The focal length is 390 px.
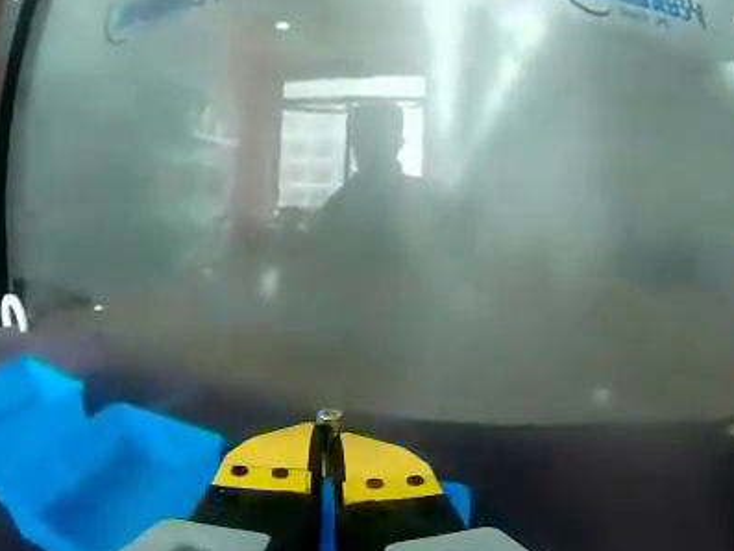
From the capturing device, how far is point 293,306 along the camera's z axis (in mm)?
444

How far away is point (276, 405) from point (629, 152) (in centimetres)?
49.4

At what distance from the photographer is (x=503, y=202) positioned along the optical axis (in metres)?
0.383

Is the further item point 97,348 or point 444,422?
point 97,348

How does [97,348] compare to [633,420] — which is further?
[97,348]

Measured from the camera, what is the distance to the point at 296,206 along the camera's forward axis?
42.2 centimetres

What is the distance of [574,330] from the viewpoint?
39.3cm

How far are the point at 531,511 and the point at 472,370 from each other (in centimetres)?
18.2

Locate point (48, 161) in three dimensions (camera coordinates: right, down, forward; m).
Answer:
(-0.544, -0.186, 0.488)

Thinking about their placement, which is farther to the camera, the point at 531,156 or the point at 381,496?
the point at 531,156

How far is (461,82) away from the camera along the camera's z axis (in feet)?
1.198

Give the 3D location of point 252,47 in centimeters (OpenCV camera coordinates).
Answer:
(-13.4, -27.1, 39.5)

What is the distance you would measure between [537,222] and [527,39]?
200mm

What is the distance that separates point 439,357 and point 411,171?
0.204 m

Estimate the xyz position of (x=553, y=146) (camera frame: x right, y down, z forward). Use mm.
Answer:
(198, -130, 362)

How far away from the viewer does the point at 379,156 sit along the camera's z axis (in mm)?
396

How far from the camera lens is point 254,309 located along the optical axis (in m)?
0.455

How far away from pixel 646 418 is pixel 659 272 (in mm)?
189

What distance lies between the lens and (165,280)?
18.65 inches

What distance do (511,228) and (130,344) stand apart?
1.783ft

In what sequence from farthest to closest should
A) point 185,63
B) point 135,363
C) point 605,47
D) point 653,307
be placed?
point 135,363, point 185,63, point 653,307, point 605,47

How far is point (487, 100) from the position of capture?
36.5 cm

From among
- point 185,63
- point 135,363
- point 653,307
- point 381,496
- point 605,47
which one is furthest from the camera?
point 135,363
